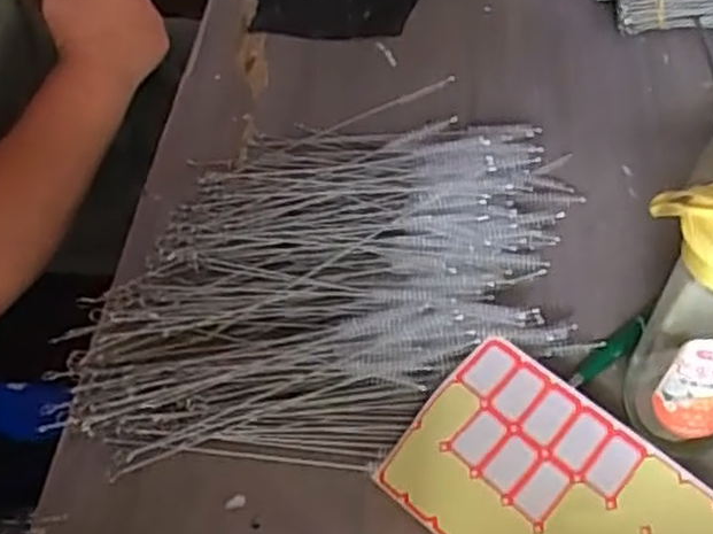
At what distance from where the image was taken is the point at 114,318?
599mm

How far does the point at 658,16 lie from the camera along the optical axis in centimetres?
67.0

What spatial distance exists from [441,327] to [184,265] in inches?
7.59

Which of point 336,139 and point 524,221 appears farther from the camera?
point 336,139

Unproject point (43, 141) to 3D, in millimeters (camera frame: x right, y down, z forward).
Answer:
(-229, -94, 658)

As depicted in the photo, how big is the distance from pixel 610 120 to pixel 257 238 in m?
0.30

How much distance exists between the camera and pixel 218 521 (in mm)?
520

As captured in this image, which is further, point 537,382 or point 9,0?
point 9,0

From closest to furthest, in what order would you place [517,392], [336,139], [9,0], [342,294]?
1. [517,392]
2. [342,294]
3. [336,139]
4. [9,0]

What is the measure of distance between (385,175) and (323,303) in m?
0.10

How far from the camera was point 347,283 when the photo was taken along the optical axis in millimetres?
567

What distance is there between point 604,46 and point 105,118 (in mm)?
418

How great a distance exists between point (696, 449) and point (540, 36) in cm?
40.2

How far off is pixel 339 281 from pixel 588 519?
0.728 feet

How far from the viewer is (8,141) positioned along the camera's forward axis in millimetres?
649

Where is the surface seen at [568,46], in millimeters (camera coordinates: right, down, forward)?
(189, -197, 716)

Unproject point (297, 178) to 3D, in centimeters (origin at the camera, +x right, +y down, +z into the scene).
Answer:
(-4.2, -6.6, 63.1)

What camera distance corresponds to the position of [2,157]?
64.8 cm

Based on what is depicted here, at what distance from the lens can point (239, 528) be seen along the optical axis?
1.694ft

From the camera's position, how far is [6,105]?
83.9 cm

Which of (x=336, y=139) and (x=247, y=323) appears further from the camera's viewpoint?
(x=336, y=139)

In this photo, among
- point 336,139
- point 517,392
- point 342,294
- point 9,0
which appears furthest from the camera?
point 9,0

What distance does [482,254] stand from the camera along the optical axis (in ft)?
1.77
